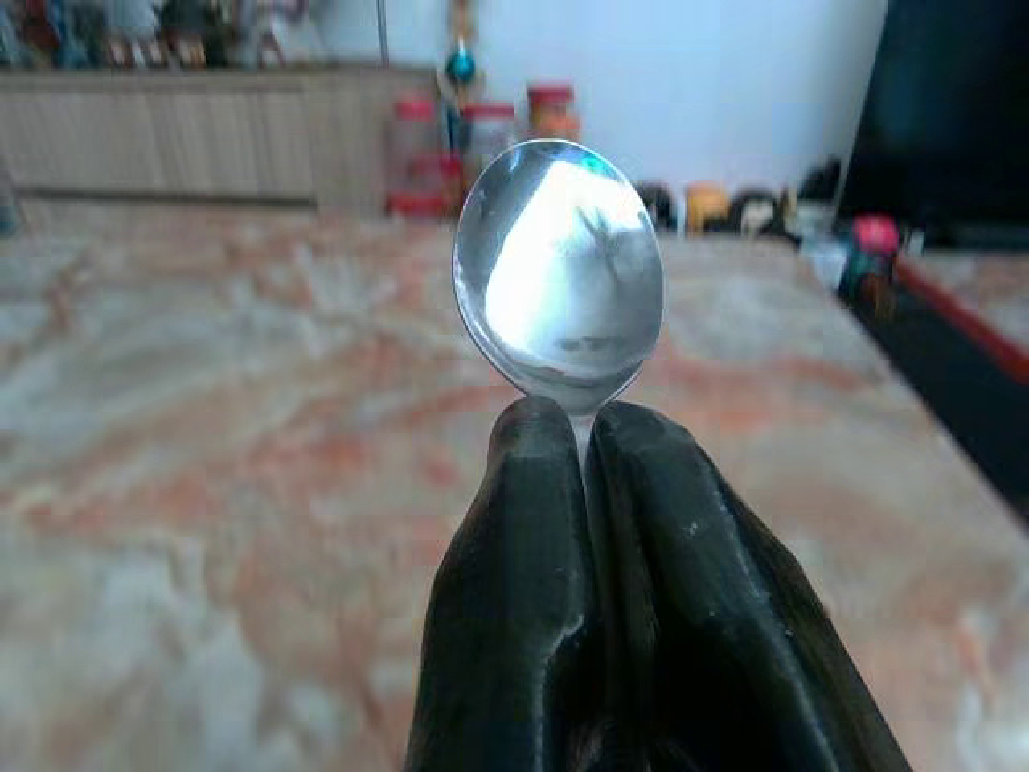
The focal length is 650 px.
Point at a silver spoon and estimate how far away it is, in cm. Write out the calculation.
Location: (558, 274)
Endpoints: (476, 183), (644, 361)
Size in the image = √((644 − 476)² + (361 − 183)²) = 245 px
Real size ≈ 4.8 cm
Distance from the camera = focal length × real size / size in the image = 650 × 4.8 / 245 = 12.7 cm
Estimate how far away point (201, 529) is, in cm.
29.1
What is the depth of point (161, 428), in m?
0.373
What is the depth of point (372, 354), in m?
0.467
